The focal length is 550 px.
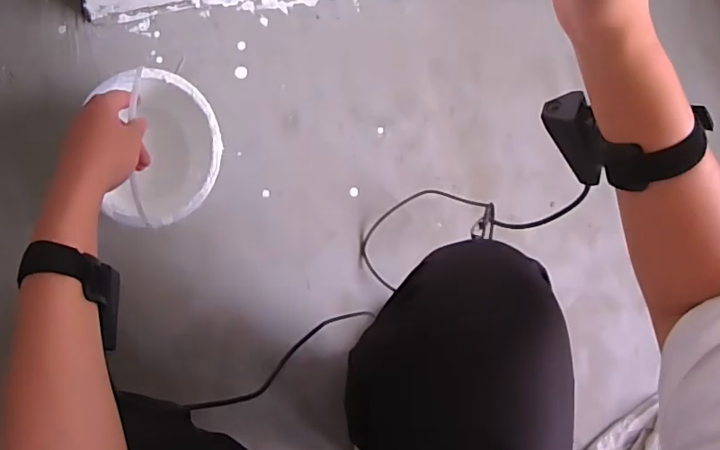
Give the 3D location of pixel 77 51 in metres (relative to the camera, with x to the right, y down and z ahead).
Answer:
(-0.395, -0.205, 0.656)

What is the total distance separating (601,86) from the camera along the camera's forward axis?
30.3cm

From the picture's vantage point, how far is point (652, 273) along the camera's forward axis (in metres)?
0.36

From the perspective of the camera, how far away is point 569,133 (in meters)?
0.35

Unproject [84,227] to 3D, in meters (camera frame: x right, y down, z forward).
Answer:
(-0.203, 0.012, 0.371)

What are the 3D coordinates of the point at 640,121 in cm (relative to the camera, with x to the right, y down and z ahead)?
(16.6, -5.8, 29.5)

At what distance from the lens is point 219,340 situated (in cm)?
74.4

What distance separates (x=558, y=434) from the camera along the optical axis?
0.46 m

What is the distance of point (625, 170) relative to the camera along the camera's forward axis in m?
0.33

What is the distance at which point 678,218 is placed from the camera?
1.056ft

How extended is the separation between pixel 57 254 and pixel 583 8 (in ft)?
1.22

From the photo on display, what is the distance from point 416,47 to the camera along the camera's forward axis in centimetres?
85.8

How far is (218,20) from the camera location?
736mm
